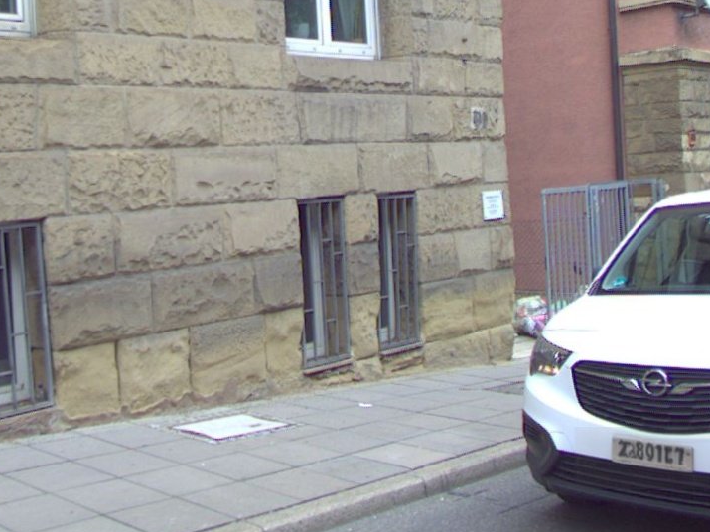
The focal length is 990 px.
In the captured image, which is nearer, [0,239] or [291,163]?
[0,239]

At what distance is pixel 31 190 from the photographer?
6584mm

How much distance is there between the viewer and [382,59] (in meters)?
9.77

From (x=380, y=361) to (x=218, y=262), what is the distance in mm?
2359

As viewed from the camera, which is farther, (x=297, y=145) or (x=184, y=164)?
(x=297, y=145)

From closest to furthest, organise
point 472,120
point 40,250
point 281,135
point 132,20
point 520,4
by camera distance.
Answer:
point 40,250 → point 132,20 → point 281,135 → point 472,120 → point 520,4

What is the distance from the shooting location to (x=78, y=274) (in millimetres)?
6906

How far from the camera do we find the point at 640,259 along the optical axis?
664cm

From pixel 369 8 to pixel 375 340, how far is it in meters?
3.22

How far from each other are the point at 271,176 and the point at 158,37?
63.7 inches

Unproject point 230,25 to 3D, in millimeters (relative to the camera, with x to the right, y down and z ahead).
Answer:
(-1032, -1939, 8126)

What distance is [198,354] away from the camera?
7885 millimetres

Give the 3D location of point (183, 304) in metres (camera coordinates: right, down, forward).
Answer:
(-1.35, 0.30, 7.68)

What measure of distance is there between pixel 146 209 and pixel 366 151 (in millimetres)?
2781

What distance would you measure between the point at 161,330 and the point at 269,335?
4.15ft

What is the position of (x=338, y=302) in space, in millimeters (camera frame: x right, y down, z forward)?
(-182, 319, 9359)

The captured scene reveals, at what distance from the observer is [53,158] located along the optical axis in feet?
22.1

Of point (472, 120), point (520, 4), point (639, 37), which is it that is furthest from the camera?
point (520, 4)

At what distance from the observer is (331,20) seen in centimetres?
1136

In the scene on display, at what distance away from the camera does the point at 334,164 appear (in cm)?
913

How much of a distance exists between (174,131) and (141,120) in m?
0.32

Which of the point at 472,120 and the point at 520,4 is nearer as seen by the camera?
the point at 472,120

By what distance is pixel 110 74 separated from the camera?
7.14 m
